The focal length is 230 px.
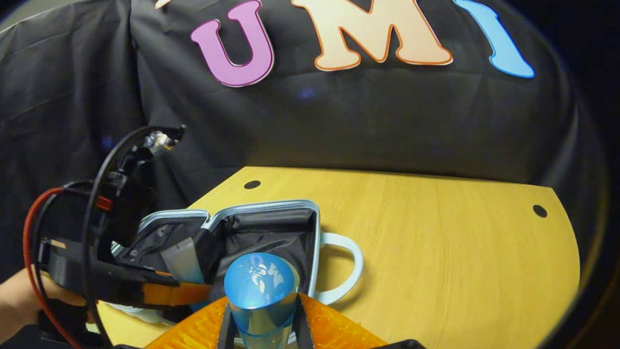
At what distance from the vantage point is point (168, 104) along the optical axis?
0.762 metres

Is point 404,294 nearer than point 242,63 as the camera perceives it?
Yes

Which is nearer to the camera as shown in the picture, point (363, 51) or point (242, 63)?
point (363, 51)

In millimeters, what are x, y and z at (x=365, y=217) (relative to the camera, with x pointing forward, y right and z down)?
(502, 128, 107)

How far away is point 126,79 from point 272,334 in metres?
1.075

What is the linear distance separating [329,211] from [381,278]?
0.241 meters

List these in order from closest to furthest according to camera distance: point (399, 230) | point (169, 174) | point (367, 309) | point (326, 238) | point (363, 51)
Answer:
point (367, 309) < point (326, 238) < point (399, 230) < point (363, 51) < point (169, 174)

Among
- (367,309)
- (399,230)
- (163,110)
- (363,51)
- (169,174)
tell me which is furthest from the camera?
(169,174)

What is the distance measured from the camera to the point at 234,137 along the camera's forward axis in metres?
0.769

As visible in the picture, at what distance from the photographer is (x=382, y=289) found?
0.315 m

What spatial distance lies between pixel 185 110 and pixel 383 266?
0.858 metres

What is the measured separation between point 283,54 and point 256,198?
0.482 m

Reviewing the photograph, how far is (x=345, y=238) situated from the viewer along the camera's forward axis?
380 millimetres

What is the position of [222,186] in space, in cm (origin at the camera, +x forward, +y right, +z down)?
(76.1, -30.8, 4.7)

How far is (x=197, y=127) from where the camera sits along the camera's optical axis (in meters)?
0.786

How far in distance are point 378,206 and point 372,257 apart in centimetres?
17.3

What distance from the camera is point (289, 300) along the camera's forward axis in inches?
3.73

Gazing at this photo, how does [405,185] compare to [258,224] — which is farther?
[405,185]

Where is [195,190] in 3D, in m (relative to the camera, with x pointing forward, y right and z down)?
(0.980, -0.539, 0.079)

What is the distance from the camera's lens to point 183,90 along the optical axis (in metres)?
0.712

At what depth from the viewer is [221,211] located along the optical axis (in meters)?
0.471

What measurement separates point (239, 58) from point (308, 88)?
242 millimetres

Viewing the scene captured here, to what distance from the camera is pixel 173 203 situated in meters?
0.924
